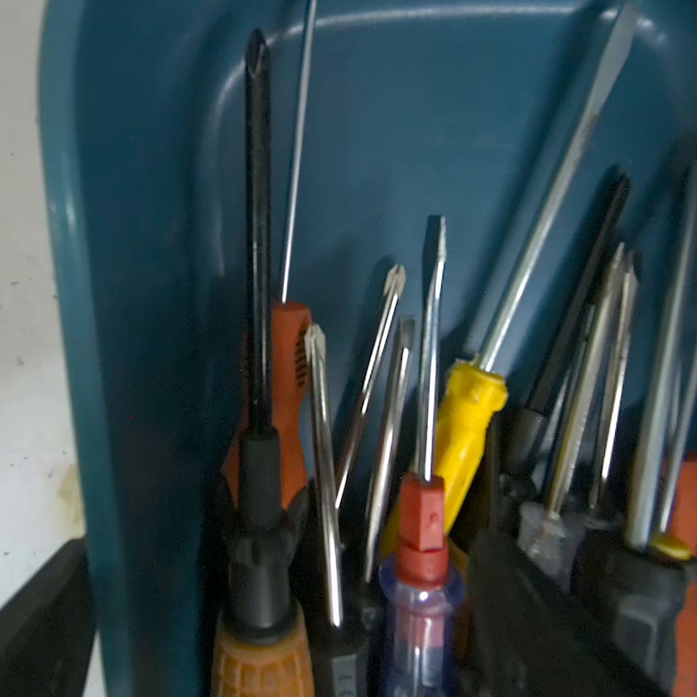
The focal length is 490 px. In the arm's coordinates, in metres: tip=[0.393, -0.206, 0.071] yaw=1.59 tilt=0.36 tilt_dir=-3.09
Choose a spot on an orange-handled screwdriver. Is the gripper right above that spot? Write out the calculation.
Orange-handled screwdriver: at (260, 678)
Spot straight below the gripper: (291, 447)
Offset right in the picture ≈ -0.005 m
Offset up in the picture ≈ -0.016 m
Picture right, in the arm's axes = (cos(yaw), sin(yaw)) = (cos(1.59), sin(1.59)) = (-0.019, 1.000)
Picture up, in the arm's axes = (-sin(yaw), cos(yaw)) = (-1.000, -0.019)
Move = offset right · picture right + offset up · picture up = -0.005 · (-0.019, 1.000) + (-0.016) · (-1.000, -0.019) = (0.016, -0.005) m
New position = tip + move = (0.393, -0.206) + (0.016, -0.005) = (0.409, -0.211) m
Distance to move = √(0.016² + (-0.005)²) = 0.017 m
Lined up (within 0.02 m)? 0.017 < 0.02, so yes
